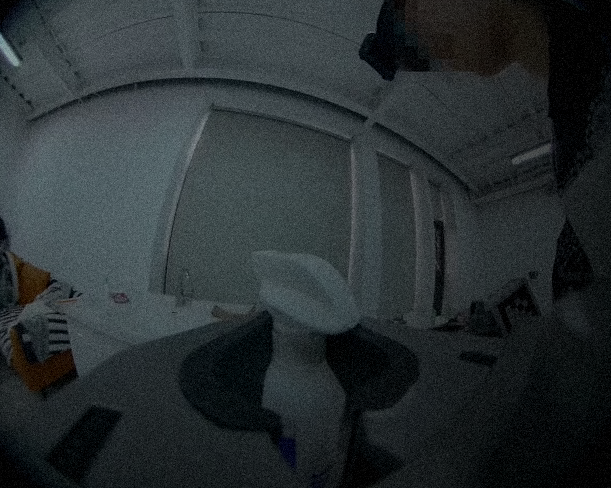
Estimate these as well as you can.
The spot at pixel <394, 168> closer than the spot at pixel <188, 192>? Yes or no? no
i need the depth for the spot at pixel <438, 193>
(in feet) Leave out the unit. 7.3
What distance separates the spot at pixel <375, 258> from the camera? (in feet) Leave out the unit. 4.5
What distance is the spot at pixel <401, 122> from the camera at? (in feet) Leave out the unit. 4.9
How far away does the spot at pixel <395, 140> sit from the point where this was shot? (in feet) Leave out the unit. 5.6
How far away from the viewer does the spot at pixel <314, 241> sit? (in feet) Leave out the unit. 4.5
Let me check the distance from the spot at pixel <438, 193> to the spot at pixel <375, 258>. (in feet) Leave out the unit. 6.9
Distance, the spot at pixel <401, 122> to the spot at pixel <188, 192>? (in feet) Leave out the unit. 8.0
